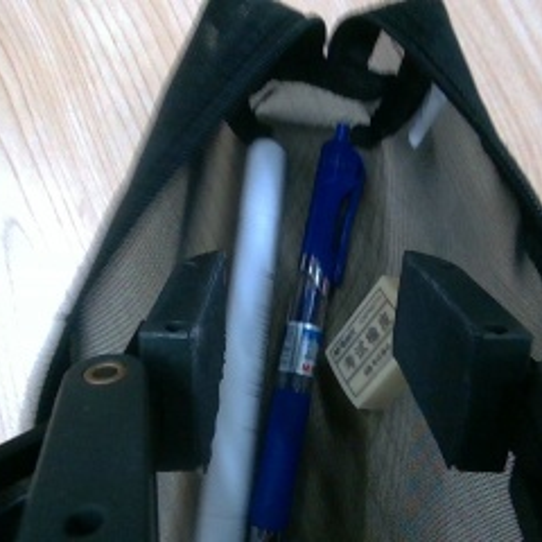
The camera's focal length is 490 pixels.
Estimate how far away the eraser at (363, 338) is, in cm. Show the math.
True size ≈ 3.2 cm
Opposite edges: (361, 300), (368, 406)
Apparent size = √((368 − 361)² + (406 − 300)²) = 106 px
Depth = focal length × true size / apparent size = 490 × 3.2 / 106 = 14.8 cm
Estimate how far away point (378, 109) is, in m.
0.166
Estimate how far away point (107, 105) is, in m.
0.183
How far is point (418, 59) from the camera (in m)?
0.109
